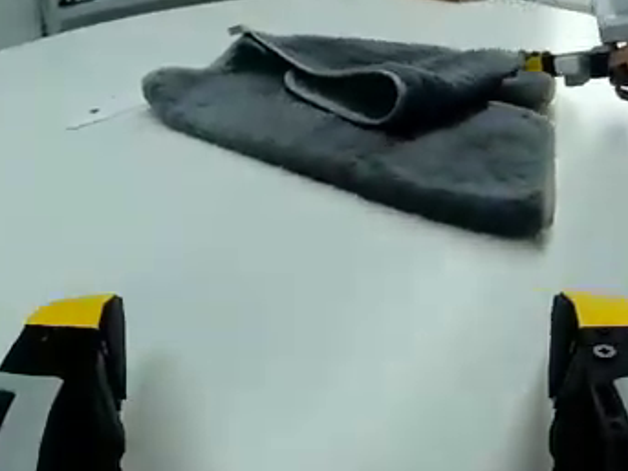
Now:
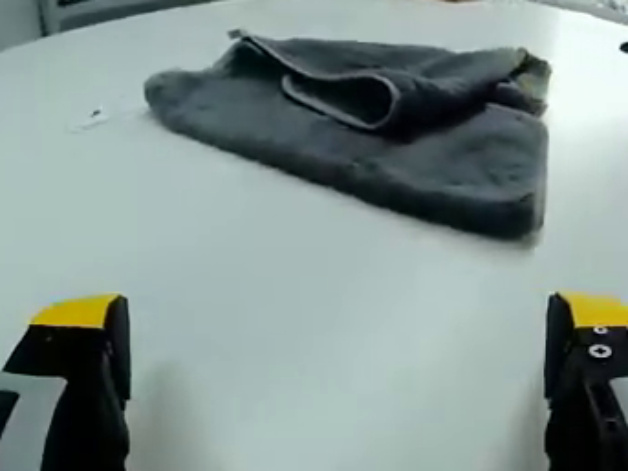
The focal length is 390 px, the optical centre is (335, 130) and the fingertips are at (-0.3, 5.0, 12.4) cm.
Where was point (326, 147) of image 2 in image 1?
[330, 144]
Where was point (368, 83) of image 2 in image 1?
[373, 78]
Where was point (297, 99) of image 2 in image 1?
[300, 96]
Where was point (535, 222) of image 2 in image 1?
[545, 221]
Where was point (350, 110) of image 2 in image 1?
[354, 107]
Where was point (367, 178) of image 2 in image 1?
[371, 176]
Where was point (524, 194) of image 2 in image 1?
[532, 192]
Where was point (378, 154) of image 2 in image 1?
[382, 151]
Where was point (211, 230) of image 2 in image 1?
[210, 230]
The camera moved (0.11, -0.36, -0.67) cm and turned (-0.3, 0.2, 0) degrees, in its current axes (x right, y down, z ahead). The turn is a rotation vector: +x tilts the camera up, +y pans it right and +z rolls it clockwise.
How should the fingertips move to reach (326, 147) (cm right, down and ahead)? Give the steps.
In image 1: (330, 144)
Lens distortion: small
Corrected for the turn = (330, 144) rotated by (0.3, -0.2, 0) degrees = (329, 142)
Parallax in y = 142 - 147 = -5 px, too small to triangulate
Estimated depth ≈ 26.0 cm
Right of the camera = (x - centre x) · depth / focal length = (326 - 335) · 26.0 / 390 = -0.6 cm
Down from the camera = (y - centre y) · depth / focal length = (147 - 130) · 26.0 / 390 = 1.1 cm
From the fingertips = (right, down, depth) - fingertips = (-0.6, 1.1, 26.0) - (-0.3, 5.0, 12.4) = (-0.3, -3.9, 13.6) cm
Between the fingers? no
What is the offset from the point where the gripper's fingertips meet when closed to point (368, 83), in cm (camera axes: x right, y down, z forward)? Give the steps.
In image 1: (373, 78)
Lens distortion: small
Corrected for the turn = (373, 78) rotated by (0.3, -0.2, 0) degrees = (372, 76)
Parallax in y = 76 - 83 = -7 px, too small to triangulate
Estimated depth ≈ 29.5 cm
Right of the camera = (x - centre x) · depth / focal length = (368 - 335) · 29.5 / 390 = 2.5 cm
Down from the camera = (y - centre y) · depth / focal length = (83 - 130) · 29.5 / 390 = -3.6 cm
From the fingertips = (right, down, depth) - fingertips = (2.5, -3.6, 29.5) - (-0.3, 5.0, 12.4) = (2.8, -8.6, 17.1) cm
Between the fingers? no
